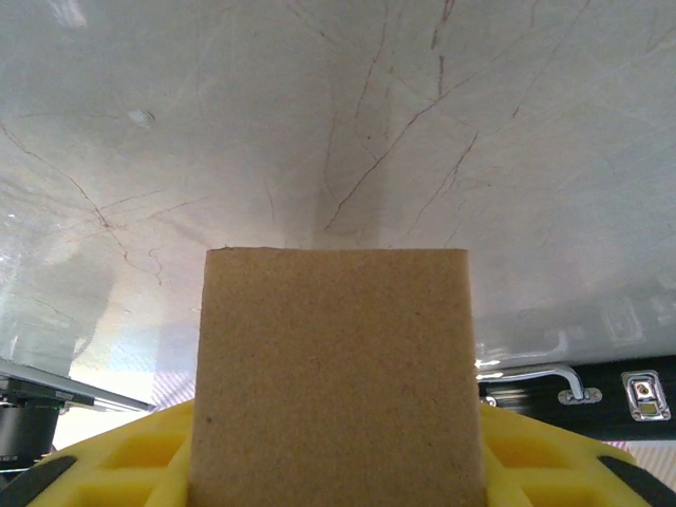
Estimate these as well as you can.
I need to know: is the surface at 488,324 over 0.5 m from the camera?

nope

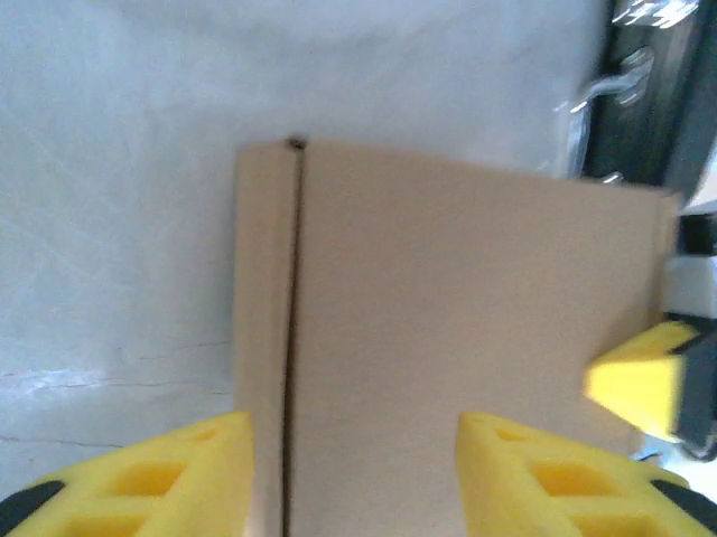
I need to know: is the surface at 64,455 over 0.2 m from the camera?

nope

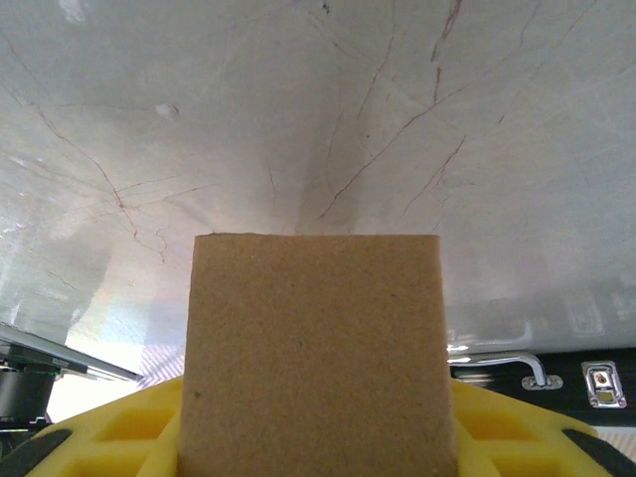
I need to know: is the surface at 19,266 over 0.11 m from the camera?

yep

